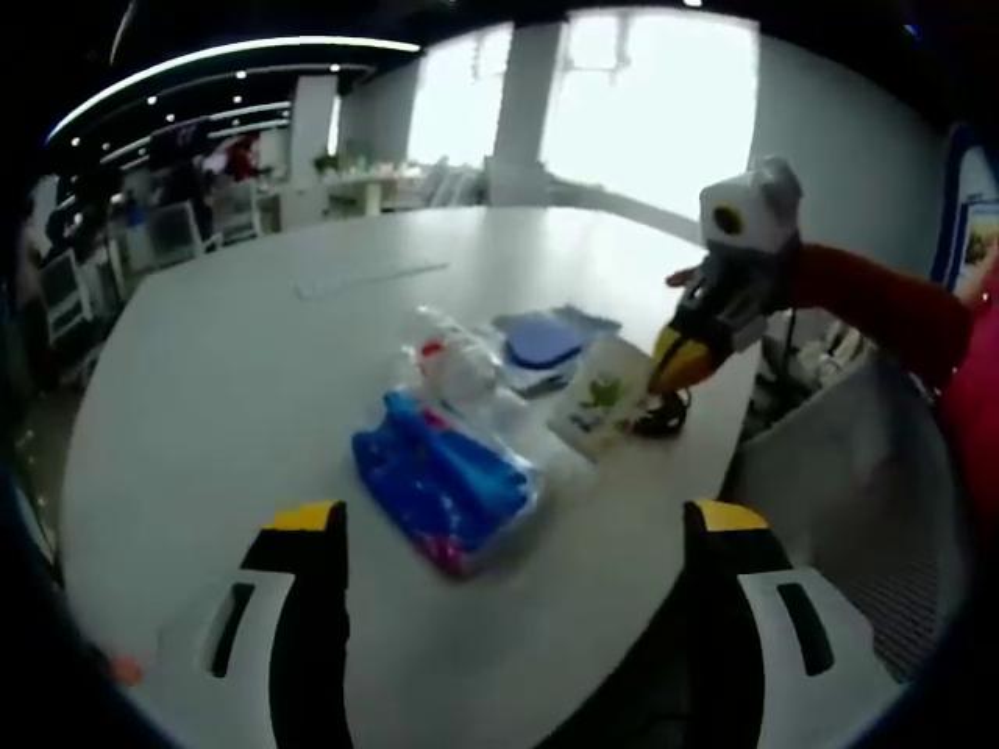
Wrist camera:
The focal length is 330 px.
[request] The white paper cup at pixel (595, 409), length end to end? Tell me briefly.
[reply] Roughly 8.0 cm.
